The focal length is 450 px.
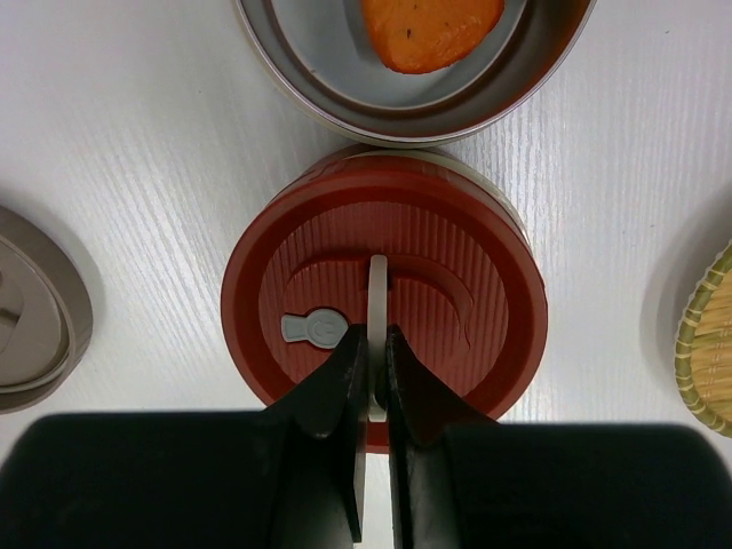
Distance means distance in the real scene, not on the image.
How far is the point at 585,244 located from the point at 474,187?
0.11 m

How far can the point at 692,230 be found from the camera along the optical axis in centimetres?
22.2

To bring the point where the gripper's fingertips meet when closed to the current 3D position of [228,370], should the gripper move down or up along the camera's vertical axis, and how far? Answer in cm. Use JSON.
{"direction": "down", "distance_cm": 3.3}

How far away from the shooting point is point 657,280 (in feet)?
0.77

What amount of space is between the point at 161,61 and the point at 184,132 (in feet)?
0.09

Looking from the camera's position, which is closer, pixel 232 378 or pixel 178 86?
pixel 178 86

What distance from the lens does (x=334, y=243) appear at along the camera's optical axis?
14.5 cm

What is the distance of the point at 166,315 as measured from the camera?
0.23m

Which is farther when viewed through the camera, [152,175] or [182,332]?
[182,332]

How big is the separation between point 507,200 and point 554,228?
0.03 metres

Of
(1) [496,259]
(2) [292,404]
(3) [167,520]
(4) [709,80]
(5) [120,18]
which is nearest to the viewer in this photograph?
(3) [167,520]

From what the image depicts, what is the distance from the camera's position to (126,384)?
24.9 cm

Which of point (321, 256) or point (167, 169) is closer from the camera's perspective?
point (321, 256)

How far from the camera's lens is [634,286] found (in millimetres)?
235

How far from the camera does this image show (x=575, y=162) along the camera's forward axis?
204 mm

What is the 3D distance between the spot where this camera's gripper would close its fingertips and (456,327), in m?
0.03

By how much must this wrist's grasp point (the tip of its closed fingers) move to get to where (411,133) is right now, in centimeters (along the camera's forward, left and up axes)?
(0.4, -1.3, 6.8)

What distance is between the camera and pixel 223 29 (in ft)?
0.57

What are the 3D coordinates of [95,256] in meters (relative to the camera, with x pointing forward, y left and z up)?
(0.214, 0.133, 0.009)

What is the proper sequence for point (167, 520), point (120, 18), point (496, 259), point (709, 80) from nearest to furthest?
point (167, 520) → point (496, 259) → point (120, 18) → point (709, 80)

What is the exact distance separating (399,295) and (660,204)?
6.05 inches

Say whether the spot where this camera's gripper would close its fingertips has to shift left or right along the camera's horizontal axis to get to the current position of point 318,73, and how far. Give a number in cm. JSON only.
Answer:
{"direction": "left", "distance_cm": 2.2}

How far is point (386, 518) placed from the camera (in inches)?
12.23

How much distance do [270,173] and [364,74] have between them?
58mm

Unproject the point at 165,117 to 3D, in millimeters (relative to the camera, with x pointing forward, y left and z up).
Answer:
(187, 87, 67)

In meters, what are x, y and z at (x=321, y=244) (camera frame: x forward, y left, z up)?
(0.146, 0.016, 0.010)

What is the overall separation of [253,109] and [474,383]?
142mm
